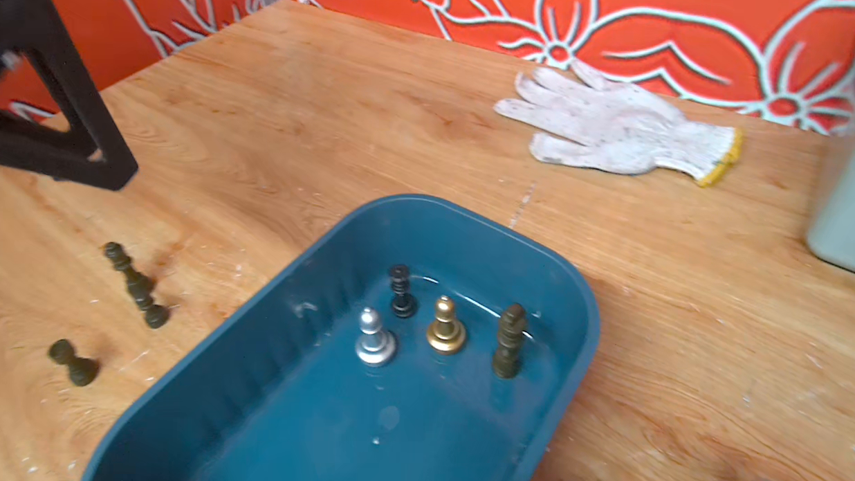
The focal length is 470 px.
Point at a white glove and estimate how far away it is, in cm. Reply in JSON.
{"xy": [628, 132], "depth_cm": 43.0}
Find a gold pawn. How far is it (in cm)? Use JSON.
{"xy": [448, 329], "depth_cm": 29.9}
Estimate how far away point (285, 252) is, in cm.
38.2
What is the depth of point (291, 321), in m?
0.289
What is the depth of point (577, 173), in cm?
41.7
